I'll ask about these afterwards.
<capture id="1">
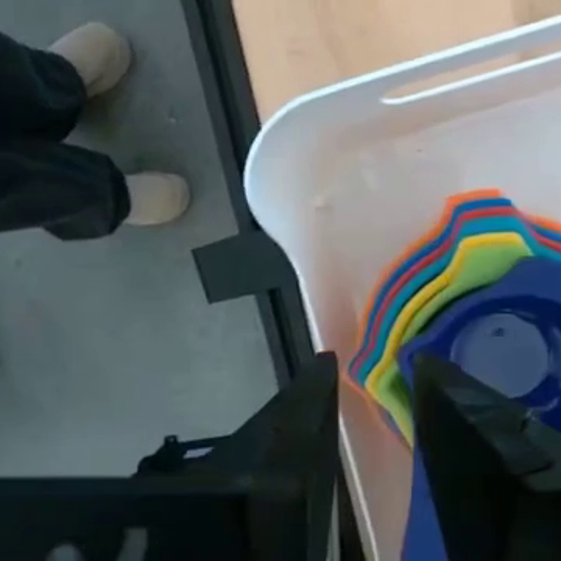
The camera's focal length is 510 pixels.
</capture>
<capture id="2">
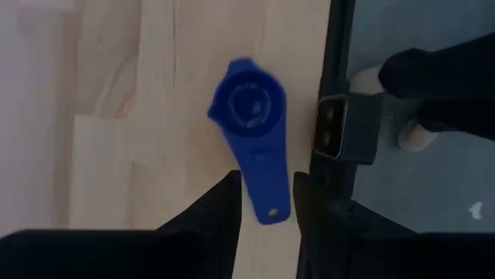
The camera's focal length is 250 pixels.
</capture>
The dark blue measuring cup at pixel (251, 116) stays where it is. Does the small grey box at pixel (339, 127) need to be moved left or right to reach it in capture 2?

left

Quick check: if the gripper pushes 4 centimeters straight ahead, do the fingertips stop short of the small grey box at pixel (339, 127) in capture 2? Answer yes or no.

yes

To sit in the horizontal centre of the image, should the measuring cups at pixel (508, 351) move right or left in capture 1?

left

